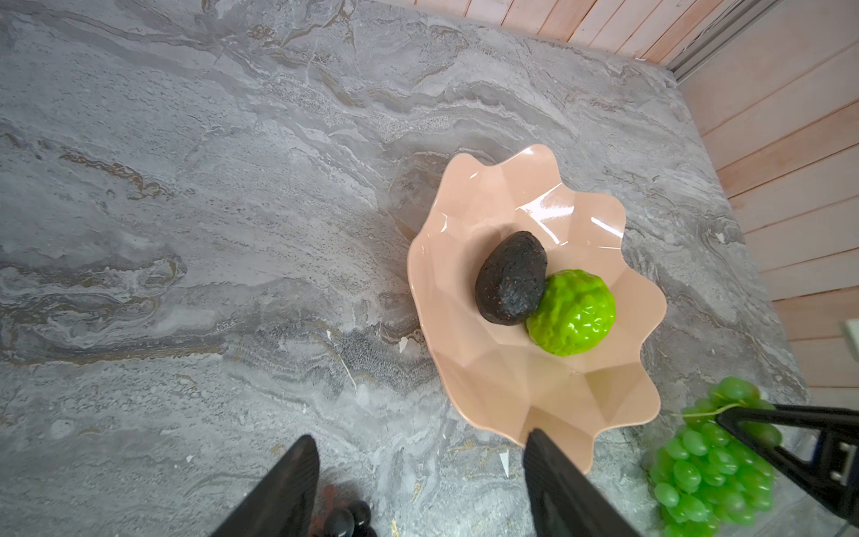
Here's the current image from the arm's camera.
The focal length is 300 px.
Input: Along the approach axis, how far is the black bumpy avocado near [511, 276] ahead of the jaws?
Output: approximately 15.8 centimeters
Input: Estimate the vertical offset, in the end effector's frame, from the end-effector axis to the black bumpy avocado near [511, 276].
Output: down: 2.3 centimeters
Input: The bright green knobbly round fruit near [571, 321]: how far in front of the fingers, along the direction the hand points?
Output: approximately 14.1 centimeters
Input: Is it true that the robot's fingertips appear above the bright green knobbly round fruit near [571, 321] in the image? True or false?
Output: false
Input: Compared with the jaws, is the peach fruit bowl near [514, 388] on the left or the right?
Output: right
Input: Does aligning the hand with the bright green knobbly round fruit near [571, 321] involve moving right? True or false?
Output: true
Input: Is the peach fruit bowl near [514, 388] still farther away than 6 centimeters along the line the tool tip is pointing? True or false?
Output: true
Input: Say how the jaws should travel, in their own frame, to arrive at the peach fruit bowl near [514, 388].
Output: right: 8.3 centimeters, down: 11.0 centimeters, forward: 13.0 centimeters
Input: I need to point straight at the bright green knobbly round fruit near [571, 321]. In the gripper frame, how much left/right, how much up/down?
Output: right: 12.4 centimeters, down: 5.3 centimeters
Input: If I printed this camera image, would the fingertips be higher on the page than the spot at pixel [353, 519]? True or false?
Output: true
